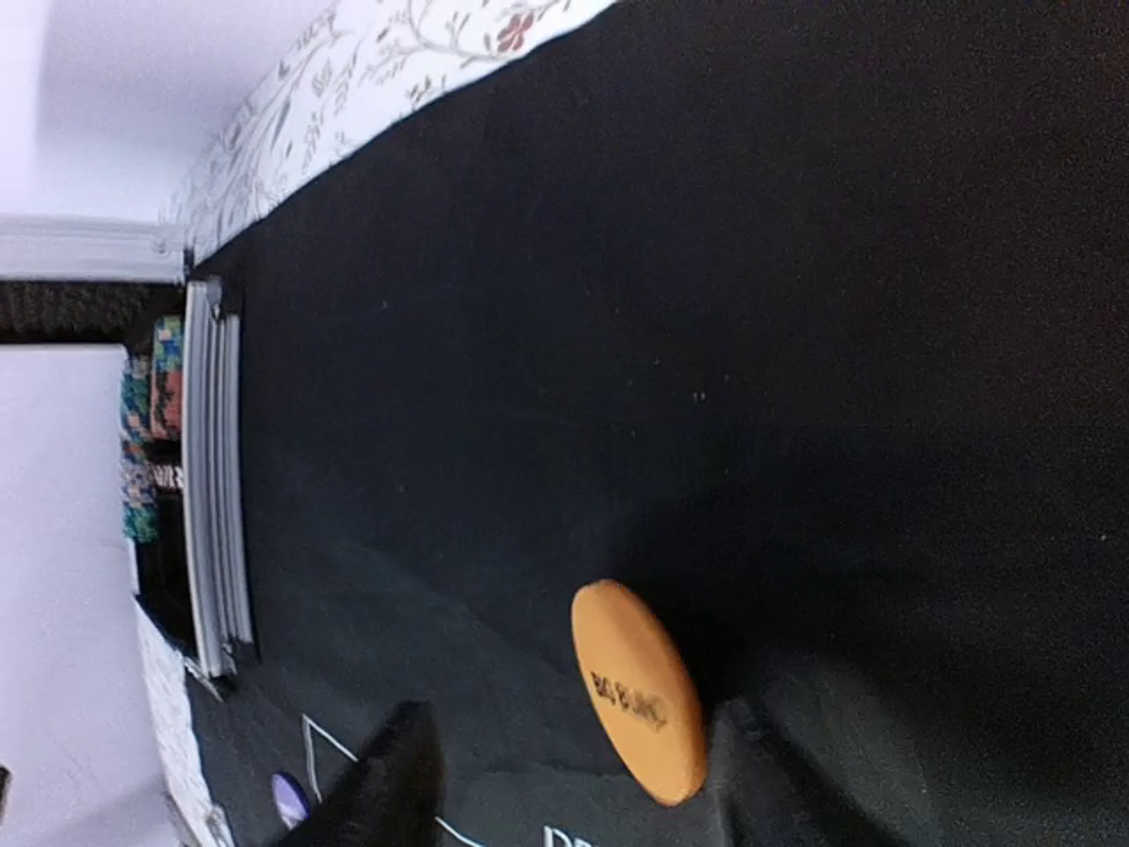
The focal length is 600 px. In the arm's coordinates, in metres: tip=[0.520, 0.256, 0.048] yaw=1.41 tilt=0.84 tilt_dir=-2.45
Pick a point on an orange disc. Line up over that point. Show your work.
Orange disc: at (639, 692)
Where the gripper would land: (635, 695)
Error right in the image ~ 0.001 m
Error up in the image ~ 0.001 m
Image right, in the arm's axes = (cos(yaw), sin(yaw)) = (cos(1.41), sin(1.41)) = (0.160, 0.987)
Image up, in the arm's axes = (-sin(yaw), cos(yaw)) = (-0.987, 0.160)
Move = error right * image right + error up * image up = 0.001 * (0.160, 0.987) + 0.001 * (-0.987, 0.160) = (-0.001, 0.001) m
New position = tip + move = (0.520, 0.256) + (-0.001, 0.001) = (0.519, 0.257) m
Distance to move = sqrt((-0.001)**2 + 0.001**2) = 0.001 m
Already lined up (within 0.02 m)? 0.001 < 0.02, so yes
